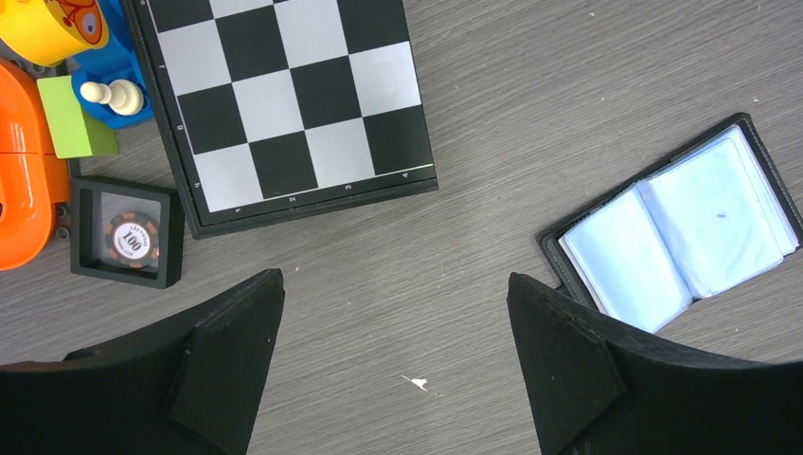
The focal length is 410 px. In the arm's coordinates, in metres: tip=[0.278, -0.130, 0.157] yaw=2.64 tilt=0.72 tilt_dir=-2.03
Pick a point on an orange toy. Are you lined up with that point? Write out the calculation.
Orange toy: at (34, 179)
Going straight down, the gripper lands at: (404, 223)
Error right in the picture ≈ -0.243 m
Error up in the picture ≈ 0.032 m
Picture right, in the arm's axes = (cos(yaw), sin(yaw)) = (cos(2.64), sin(2.64)) = (-0.877, 0.481)
Picture up, in the arm's axes = (-sin(yaw), cos(yaw)) = (-0.481, -0.877)
Move = error right × picture right + error up × picture up = -0.243 × (-0.877, 0.481) + 0.032 × (-0.481, -0.877) = (0.198, -0.145) m
New position = tip + move = (0.278, -0.130) + (0.198, -0.145) = (0.476, -0.275) m
Length of the move = √(0.198² + (-0.145)²) = 0.245 m
Lined up (within 0.02 m)? 0.245 ≥ 0.02, so no
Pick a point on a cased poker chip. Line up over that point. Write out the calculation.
Cased poker chip: at (132, 227)
Going straight down, the gripper lands at: (404, 223)
Error right in the picture ≈ -0.194 m
Error up in the picture ≈ -0.002 m
Picture right, in the arm's axes = (cos(yaw), sin(yaw)) = (cos(2.64), sin(2.64)) = (-0.877, 0.481)
Picture up, in the arm's axes = (-sin(yaw), cos(yaw)) = (-0.481, -0.877)
Move = error right × picture right + error up × picture up = -0.194 × (-0.877, 0.481) + (-0.002) × (-0.481, -0.877) = (0.171, -0.092) m
New position = tip + move = (0.278, -0.130) + (0.171, -0.092) = (0.449, -0.222) m
Length of the move = √(0.171² + (-0.092)²) = 0.194 m
Lined up before the move (within 0.02 m)? 0.194 ≥ 0.02, so no
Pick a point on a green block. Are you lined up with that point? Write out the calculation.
Green block: at (84, 139)
Going straight down, the gripper lands at: (404, 223)
Error right in the picture ≈ -0.207 m
Error up in the picture ≈ 0.057 m
Picture right, in the arm's axes = (cos(yaw), sin(yaw)) = (cos(2.64), sin(2.64)) = (-0.877, 0.481)
Picture up, in the arm's axes = (-sin(yaw), cos(yaw)) = (-0.481, -0.877)
Move = error right × picture right + error up × picture up = -0.207 × (-0.877, 0.481) + 0.057 × (-0.481, -0.877) = (0.154, -0.150) m
New position = tip + move = (0.278, -0.130) + (0.154, -0.150) = (0.432, -0.280) m
Length of the move = √(0.154² + (-0.150)²) = 0.215 m
Lined up (within 0.02 m)? 0.215 ≥ 0.02, so no
